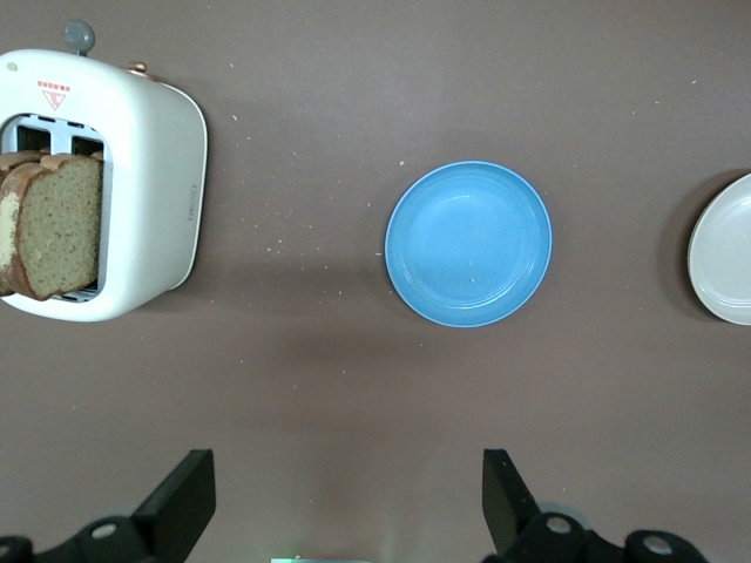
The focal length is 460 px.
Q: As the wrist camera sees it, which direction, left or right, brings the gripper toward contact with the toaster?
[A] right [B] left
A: [B] left
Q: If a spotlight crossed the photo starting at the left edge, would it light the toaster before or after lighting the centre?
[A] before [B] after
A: [A] before
